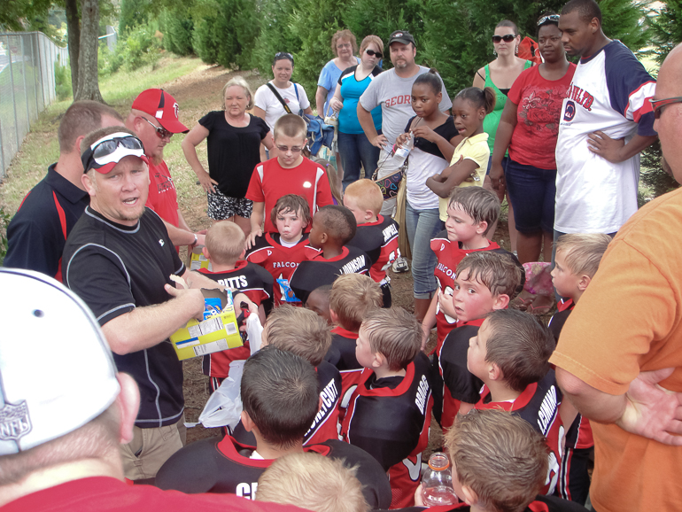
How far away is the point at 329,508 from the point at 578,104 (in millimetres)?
3223

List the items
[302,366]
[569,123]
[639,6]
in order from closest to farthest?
1. [302,366]
2. [569,123]
3. [639,6]

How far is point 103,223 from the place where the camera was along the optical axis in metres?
2.25

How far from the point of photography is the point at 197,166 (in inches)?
213

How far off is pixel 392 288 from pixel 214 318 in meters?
3.66

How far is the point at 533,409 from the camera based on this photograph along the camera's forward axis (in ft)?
7.39

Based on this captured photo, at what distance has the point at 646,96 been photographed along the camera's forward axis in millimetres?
3107

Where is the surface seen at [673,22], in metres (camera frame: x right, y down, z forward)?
(3.05, -2.14, 4.70)

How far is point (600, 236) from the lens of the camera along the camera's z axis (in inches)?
115

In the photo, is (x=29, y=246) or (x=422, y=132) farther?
(x=422, y=132)

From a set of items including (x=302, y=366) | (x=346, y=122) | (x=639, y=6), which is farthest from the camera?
(x=346, y=122)

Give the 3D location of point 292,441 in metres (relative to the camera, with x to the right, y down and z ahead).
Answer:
(-0.18, 0.69, 1.91)

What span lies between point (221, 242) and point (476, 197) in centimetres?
170

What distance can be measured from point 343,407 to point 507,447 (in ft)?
4.33

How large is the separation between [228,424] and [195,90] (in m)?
20.8

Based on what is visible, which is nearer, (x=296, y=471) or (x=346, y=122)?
(x=296, y=471)

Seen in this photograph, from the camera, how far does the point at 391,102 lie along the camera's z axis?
542cm

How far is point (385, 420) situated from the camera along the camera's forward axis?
7.73 ft

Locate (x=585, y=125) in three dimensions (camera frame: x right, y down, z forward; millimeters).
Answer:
(1686, -899, 3531)

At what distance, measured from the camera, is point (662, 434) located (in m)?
1.45

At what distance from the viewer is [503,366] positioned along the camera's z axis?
2.16m

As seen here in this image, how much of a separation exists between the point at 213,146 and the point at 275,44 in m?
13.7

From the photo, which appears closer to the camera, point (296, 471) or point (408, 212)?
point (296, 471)
